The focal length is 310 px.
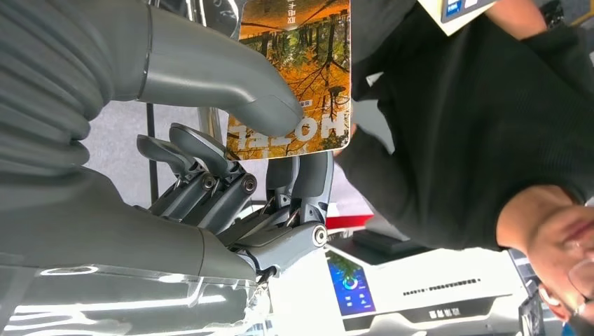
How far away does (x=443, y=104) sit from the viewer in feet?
1.494

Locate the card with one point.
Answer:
(293,77)

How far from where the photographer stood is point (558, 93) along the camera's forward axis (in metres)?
0.399
